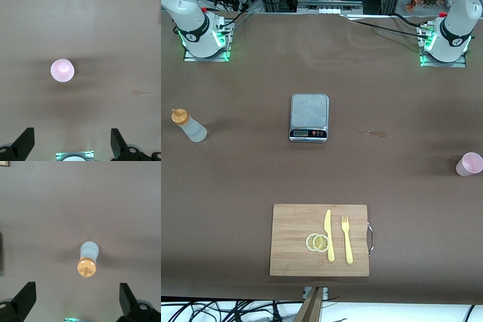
Distance, please: fingertips to the bottle @ (88, 259). Round it. Don't use digits.
Answer:
Twenty-five centimetres.
